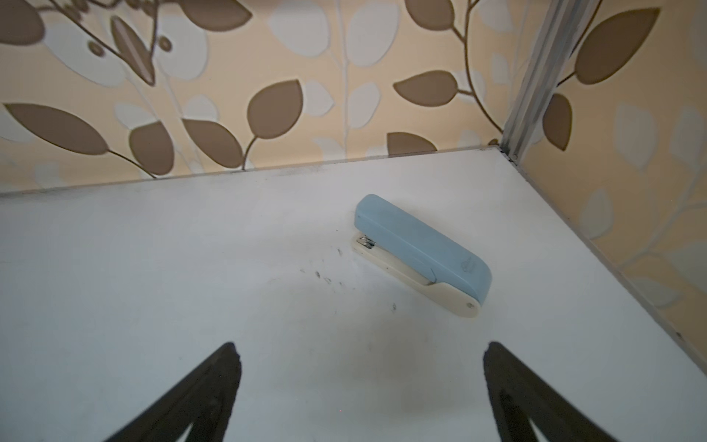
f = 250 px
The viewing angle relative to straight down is 45°.
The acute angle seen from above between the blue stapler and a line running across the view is 39°.
